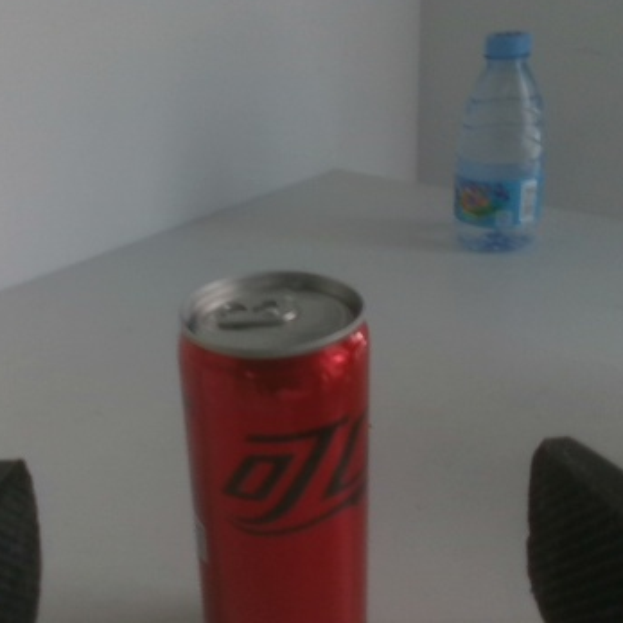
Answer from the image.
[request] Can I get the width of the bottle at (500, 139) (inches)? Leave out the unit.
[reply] 2.4
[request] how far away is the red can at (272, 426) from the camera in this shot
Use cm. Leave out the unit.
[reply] 20.5
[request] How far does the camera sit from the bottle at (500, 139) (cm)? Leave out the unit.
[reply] 60.0
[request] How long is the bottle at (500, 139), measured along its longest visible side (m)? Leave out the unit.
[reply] 0.160
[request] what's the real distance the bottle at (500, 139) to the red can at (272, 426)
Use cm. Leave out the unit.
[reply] 45.7
